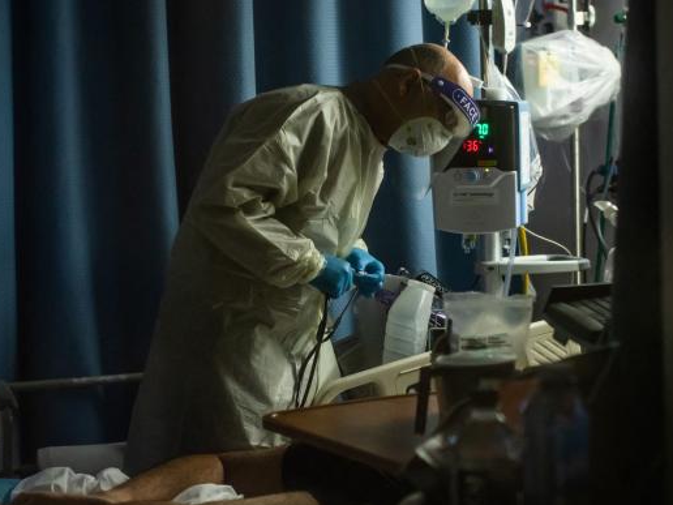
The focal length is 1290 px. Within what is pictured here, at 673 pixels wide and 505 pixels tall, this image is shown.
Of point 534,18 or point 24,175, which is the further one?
point 534,18

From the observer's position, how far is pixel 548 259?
3517 millimetres

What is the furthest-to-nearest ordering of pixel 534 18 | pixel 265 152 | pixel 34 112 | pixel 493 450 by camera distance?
pixel 534 18 → pixel 34 112 → pixel 265 152 → pixel 493 450

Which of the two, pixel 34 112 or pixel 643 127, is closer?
pixel 643 127

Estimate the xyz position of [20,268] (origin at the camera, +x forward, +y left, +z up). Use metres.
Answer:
(3.25, 0.80, -0.04)

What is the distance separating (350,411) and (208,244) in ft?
2.70

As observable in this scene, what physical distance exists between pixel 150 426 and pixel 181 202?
791mm

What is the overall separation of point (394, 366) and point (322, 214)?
1.25ft

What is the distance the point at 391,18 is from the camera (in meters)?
3.68

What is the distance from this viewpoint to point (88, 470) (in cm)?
295

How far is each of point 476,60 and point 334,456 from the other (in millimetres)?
1815

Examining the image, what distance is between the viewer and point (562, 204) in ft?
14.4

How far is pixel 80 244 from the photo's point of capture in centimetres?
325

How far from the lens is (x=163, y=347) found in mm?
2892

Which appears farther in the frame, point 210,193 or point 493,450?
point 210,193

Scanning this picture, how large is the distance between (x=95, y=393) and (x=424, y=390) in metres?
1.65

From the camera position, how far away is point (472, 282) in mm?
4073

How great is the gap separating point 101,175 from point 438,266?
1169 millimetres

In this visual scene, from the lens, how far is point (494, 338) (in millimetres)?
2064

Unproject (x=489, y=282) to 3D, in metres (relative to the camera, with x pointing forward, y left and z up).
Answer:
(3.39, -0.40, -0.08)

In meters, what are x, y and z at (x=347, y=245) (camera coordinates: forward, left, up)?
(3.01, -0.03, 0.02)

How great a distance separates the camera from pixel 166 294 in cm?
289

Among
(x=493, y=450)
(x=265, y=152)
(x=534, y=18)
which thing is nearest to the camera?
(x=493, y=450)
